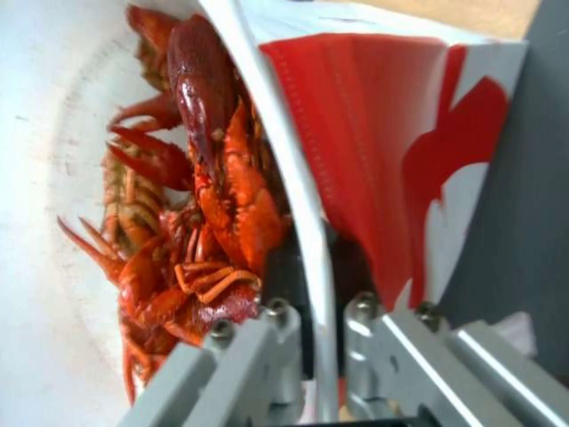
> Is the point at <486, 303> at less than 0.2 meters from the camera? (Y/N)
N
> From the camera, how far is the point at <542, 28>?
0.260 meters.
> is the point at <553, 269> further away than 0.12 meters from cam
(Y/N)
Y
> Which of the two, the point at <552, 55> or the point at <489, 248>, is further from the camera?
I'd go with the point at <489, 248>.
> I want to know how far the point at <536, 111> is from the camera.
0.272 meters from the camera.
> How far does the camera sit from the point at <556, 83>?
Roughly 0.259 meters from the viewpoint.
